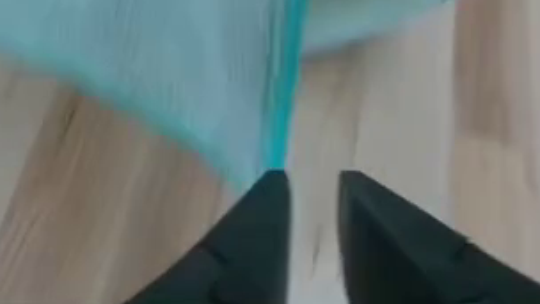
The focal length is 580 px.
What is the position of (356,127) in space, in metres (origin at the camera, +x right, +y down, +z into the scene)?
(0.039, -0.012, 0.260)

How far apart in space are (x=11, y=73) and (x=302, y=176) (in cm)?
13.0

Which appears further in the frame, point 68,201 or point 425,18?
point 425,18

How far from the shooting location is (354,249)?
93 millimetres

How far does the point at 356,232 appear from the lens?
0.091 metres

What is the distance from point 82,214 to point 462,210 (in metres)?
0.159

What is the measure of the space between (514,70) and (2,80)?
0.241m

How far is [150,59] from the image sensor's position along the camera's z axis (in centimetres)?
16.9

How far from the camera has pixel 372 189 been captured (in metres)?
0.098

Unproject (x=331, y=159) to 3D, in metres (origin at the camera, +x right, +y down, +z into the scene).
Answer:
(0.026, 0.003, 0.252)

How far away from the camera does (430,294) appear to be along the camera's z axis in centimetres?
6.4

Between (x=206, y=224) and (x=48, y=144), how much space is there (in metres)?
0.071

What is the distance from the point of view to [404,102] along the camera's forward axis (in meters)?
0.270

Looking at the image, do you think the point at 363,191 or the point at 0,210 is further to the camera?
the point at 0,210

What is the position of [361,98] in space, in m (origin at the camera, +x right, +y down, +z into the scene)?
(0.042, -0.025, 0.266)

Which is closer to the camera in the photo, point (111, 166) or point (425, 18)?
point (111, 166)

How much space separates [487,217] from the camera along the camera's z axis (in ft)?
0.842

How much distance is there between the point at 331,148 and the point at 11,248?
0.134 metres

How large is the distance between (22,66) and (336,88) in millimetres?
138

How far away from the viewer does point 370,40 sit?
27.9 centimetres

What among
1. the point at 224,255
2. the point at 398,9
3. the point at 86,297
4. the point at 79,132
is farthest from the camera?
the point at 398,9

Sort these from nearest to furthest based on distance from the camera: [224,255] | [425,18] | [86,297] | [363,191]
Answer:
[224,255]
[363,191]
[86,297]
[425,18]

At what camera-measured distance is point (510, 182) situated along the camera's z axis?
26.5 centimetres
